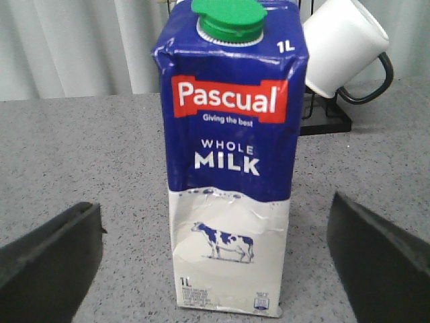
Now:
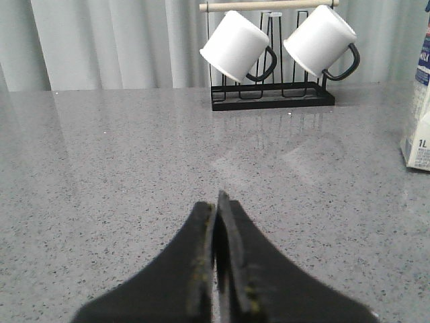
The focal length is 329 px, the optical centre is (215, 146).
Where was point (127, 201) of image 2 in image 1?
out of view
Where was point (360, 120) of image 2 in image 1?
[394, 167]
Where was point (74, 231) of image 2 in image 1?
out of view
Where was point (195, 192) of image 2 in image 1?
out of view
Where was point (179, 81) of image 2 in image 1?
[140, 87]
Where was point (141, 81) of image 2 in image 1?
[90, 89]
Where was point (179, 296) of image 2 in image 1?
on the gripper
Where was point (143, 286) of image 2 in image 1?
on the gripper
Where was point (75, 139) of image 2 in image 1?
out of view
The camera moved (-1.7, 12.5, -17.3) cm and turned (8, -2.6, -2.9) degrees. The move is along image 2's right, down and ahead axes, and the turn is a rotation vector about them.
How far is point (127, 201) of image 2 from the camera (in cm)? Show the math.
Match in image 1: out of view, so can't triangulate
Estimated depth ≈ 34.3 cm
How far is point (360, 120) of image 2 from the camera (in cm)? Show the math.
Match in image 1: (394, 167)
Lens distortion: small
With the camera's turn undone = (394, 167) rotated by (-8, 2.6, 2.9) degrees = (415, 225)
Parallax in y = 225 − 120 = 105 px
Pixels from centre = 225 − 146 = 79 px
Depth = (focal length × move down − pixels from centre × move ahead) ÷ parallax = (329 × 12.5 − 79 × (-17.3)) ÷ 105 = (4112.5 − (-1366.7)) ÷ 105 = 5479.2 ÷ 105 = 52.2 cm
